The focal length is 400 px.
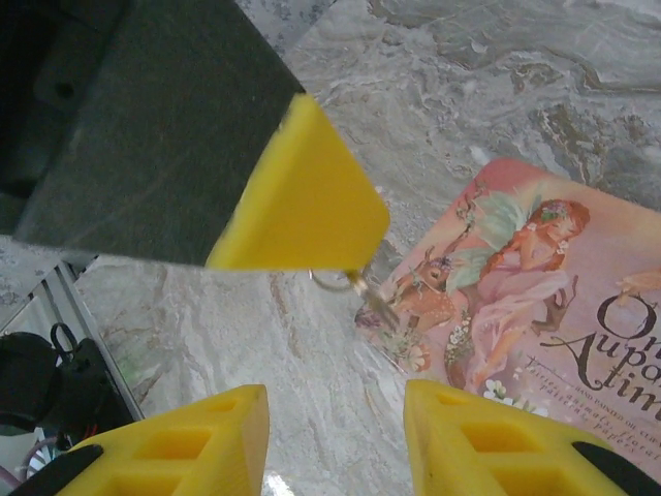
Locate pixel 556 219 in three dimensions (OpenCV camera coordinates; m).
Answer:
(0.152, -0.020, 0.271)

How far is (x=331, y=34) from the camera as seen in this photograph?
68.0 cm

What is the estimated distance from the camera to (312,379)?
1.259 feet

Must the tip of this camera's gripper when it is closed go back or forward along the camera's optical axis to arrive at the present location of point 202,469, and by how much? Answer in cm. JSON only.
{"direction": "back", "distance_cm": 3.5}

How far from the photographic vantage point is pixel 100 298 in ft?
1.931

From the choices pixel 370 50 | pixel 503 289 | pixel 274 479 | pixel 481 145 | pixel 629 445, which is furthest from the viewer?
pixel 370 50

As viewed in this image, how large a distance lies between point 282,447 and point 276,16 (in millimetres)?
732

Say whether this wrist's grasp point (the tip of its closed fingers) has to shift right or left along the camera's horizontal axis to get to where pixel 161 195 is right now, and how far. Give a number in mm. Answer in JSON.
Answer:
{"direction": "left", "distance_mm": 30}

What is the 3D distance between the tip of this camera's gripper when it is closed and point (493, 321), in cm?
19.3

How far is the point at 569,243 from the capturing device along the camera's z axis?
10.23 inches

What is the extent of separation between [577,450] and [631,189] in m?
0.368

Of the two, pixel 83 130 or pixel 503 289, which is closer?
pixel 83 130

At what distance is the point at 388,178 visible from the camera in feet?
1.533

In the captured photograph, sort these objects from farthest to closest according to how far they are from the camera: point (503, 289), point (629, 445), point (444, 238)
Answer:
1. point (444, 238)
2. point (503, 289)
3. point (629, 445)

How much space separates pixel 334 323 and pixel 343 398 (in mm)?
73

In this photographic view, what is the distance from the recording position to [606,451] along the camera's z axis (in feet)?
0.200

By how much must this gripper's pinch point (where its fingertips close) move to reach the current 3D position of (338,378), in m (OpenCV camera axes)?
(0.005, 0.085, 0.280)

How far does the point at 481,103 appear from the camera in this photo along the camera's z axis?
464 mm

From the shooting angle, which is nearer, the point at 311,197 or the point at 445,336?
the point at 311,197

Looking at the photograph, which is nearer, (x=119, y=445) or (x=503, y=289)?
(x=119, y=445)

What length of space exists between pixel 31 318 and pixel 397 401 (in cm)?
61.0

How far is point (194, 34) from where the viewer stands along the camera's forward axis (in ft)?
0.209

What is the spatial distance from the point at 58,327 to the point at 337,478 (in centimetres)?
48.6

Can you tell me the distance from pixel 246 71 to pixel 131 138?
22 mm

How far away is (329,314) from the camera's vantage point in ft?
1.346

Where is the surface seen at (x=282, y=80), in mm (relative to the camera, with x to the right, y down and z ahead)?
(-8, -28, 67)

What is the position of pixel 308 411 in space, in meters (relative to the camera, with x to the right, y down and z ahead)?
(-0.022, 0.150, 0.369)
